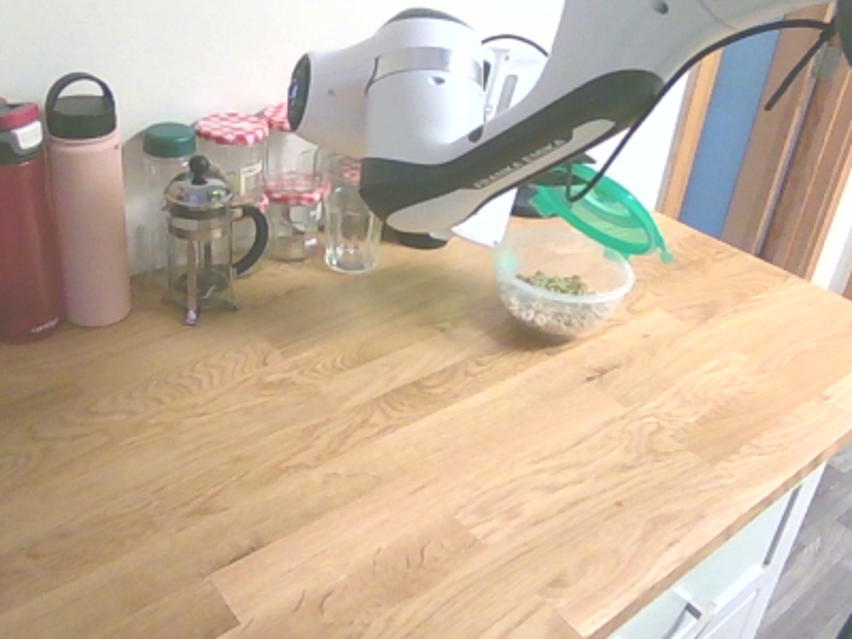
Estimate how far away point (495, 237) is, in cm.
85.5
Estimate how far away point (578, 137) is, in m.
0.55
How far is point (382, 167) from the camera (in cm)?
65.1
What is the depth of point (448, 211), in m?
0.65
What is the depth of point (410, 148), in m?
0.64
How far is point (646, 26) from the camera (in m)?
0.49
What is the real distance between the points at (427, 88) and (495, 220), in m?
0.24
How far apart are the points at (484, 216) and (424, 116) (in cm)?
22.5
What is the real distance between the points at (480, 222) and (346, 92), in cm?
22.2
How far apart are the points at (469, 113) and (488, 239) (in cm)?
22.5
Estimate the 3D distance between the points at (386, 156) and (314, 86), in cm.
10.6
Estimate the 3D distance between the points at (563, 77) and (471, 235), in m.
0.33
